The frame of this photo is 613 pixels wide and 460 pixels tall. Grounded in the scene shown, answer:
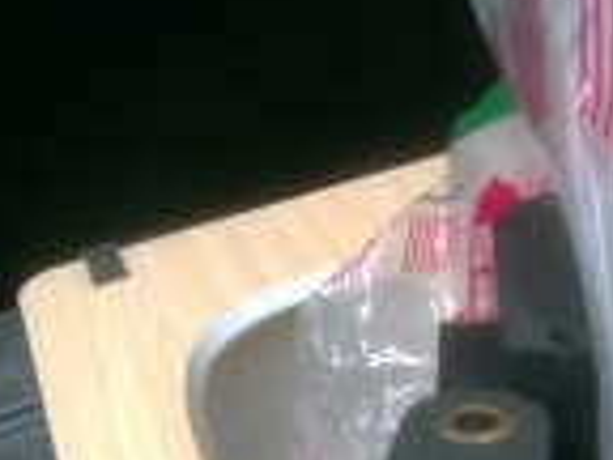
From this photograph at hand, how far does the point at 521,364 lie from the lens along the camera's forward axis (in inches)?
3.07

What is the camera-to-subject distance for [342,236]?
599 mm

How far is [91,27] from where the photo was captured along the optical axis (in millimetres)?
1147

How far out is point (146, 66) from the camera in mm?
1182

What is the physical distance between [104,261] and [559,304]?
1.760 ft

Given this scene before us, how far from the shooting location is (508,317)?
8.2 centimetres

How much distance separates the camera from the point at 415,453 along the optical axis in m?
0.068

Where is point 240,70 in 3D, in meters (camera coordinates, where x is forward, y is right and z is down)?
(1.207, -0.078, -0.203)

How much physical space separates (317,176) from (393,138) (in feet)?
0.390

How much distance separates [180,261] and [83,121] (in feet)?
2.129

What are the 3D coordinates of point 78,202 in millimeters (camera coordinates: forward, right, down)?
(1249, -281, -36)

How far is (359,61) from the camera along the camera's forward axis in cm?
123.7

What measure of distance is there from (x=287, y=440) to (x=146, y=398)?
0.244m

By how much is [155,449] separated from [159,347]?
0.076 meters

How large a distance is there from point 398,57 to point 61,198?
0.466 metres

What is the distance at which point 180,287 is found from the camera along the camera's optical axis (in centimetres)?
57.4

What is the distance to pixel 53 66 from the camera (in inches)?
45.62

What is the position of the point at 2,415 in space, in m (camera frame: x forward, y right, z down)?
(1.348, -0.399, 0.249)
